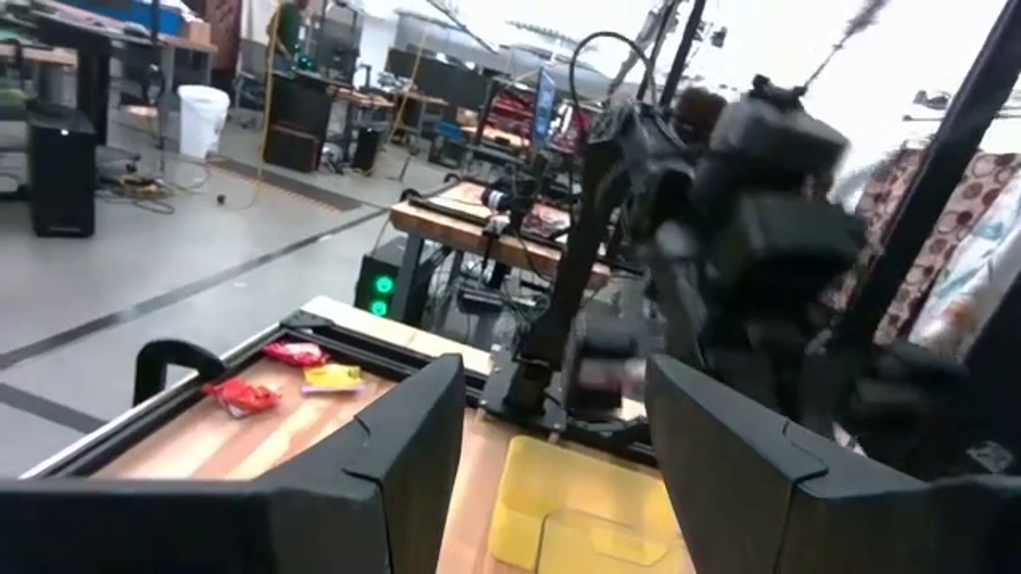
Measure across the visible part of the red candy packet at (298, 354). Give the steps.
Actual span ~ 7.7 cm
Edge pixels: (267, 354), (326, 354)
Span in pixels = 326 - 267 = 59 px
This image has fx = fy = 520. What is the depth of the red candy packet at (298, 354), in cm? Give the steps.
Distance from the camera = focal length * actual span / span in pixels = 520 * 7.7 / 59 = 67.9 cm
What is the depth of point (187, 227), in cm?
342.3
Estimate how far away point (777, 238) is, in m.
0.225
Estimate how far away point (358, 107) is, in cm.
538.0
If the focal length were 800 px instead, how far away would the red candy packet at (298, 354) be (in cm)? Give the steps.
Distance from the camera = focal length * actual span / span in pixels = 800 * 7.7 / 59 = 104.4 cm
